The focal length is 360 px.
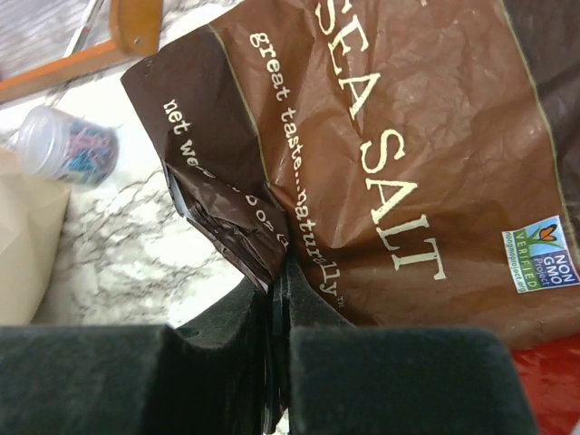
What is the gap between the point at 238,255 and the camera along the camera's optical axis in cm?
10.9

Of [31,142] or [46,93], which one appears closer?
[31,142]

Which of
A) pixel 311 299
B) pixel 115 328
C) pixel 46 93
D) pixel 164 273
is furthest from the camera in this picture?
pixel 46 93

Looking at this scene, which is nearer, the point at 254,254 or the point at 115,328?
the point at 115,328

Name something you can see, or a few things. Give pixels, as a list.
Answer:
- red packet [544, 381]
- dark brown packet [399, 153]
- small clear cup [69, 145]

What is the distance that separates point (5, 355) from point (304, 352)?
0.093ft

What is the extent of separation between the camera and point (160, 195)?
0.29 meters

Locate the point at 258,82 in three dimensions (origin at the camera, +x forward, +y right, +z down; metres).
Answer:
(0.130, -0.012, -0.050)

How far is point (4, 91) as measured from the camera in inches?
15.49

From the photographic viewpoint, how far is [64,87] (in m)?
0.38

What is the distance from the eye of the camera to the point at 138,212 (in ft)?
0.98

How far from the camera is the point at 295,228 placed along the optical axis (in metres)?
0.13

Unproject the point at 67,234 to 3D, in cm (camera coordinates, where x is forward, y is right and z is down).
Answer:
(34.3, -21.8, 1.5)

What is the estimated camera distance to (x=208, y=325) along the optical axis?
0.254ft

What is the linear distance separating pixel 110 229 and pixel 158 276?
0.244 ft

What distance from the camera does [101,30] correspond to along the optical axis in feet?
1.15

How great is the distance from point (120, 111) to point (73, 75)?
79 millimetres

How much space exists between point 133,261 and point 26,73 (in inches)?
9.43
